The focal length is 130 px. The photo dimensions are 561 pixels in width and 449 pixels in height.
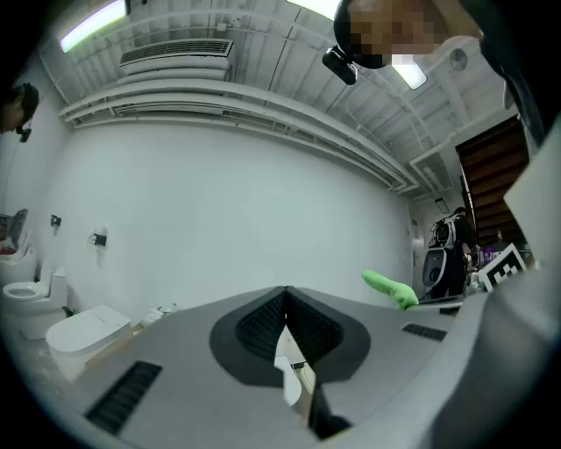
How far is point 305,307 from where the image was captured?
80 mm

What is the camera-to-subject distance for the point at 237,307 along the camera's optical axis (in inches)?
2.86

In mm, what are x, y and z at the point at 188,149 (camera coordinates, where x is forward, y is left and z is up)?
(1089, 941, 752)

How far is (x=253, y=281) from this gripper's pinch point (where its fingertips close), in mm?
1057

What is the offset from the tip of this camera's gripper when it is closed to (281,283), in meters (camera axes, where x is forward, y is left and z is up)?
(0.997, 0.001, -0.486)

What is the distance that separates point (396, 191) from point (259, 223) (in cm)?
267.4

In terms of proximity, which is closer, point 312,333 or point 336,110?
point 312,333

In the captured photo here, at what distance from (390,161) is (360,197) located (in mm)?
687

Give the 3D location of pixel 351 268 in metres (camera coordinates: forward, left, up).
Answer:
(1.371, -0.805, -0.529)

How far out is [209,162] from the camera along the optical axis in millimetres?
1134

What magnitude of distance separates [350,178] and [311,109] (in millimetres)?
1073

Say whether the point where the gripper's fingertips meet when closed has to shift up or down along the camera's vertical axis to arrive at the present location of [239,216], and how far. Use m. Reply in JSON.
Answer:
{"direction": "up", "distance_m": 0.113}

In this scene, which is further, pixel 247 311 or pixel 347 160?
pixel 347 160

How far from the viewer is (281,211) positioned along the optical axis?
4.131ft

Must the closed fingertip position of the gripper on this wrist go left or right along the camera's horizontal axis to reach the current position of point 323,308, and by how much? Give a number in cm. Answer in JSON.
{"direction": "right", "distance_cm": 1.8}

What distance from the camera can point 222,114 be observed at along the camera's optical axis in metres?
1.178

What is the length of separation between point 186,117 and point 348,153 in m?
2.069

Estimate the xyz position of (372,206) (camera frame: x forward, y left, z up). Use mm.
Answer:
(1754, -1371, 247)

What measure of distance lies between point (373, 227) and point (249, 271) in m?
1.735

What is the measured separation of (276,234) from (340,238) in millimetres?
748

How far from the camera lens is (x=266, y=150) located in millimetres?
1361

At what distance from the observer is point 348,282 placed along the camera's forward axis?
132.2 cm

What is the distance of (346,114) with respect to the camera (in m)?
1.237

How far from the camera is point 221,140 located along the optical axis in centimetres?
121.9

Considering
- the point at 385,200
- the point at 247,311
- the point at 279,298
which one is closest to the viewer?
the point at 247,311

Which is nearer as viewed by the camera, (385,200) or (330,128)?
(330,128)

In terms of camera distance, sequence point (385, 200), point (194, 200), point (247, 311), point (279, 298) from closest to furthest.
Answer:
point (247, 311)
point (279, 298)
point (194, 200)
point (385, 200)
